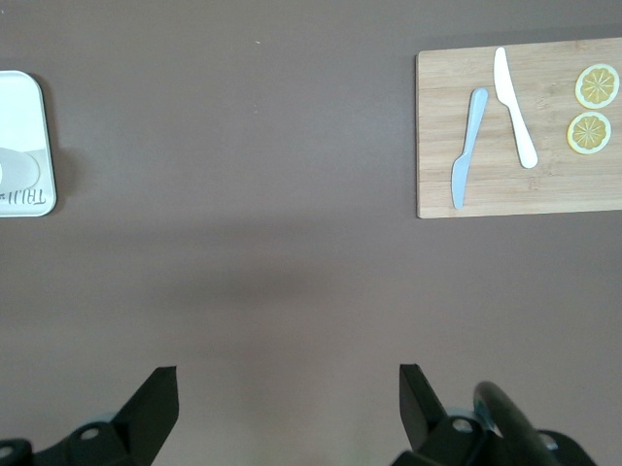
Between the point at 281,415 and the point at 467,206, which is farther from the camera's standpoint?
the point at 281,415

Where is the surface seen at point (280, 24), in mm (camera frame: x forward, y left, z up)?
(542, 48, 305)

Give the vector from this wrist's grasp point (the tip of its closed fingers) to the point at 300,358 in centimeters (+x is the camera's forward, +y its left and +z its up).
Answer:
(46.3, 1.0, -14.8)

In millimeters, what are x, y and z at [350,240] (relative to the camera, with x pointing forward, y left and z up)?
(590, -58, -9)

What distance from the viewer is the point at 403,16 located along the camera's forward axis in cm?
53.3

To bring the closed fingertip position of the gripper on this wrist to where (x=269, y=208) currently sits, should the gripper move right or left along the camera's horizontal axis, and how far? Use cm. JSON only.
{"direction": "left", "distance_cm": 5.7}

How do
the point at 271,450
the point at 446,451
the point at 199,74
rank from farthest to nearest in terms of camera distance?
the point at 271,450
the point at 199,74
the point at 446,451

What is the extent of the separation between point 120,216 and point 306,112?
0.338 m

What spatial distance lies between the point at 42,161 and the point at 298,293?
457 mm

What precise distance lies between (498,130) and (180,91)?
47.3cm

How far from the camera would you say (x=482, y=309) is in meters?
0.598

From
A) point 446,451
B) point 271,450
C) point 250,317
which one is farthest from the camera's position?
point 271,450

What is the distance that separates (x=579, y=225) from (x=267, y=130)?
49.7 centimetres

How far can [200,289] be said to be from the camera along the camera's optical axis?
0.615m

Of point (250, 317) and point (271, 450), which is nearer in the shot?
point (250, 317)

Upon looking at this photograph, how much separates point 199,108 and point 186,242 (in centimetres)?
20.9

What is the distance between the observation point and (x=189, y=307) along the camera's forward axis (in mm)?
621

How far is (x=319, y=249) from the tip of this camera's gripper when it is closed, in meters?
0.433

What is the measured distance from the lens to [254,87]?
55.9 centimetres

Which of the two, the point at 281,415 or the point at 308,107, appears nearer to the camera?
the point at 308,107

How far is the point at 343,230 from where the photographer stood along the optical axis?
0.588m

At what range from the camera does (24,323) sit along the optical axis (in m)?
0.640

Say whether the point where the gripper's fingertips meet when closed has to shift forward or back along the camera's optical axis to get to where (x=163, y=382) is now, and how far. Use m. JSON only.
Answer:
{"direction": "back", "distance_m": 0.029}

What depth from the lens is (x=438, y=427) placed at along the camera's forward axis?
104 mm

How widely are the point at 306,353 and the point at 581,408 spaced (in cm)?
46.5

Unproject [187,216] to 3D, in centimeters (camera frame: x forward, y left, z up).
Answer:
(59.6, 20.0, 2.8)

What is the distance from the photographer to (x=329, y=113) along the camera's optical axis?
560 millimetres
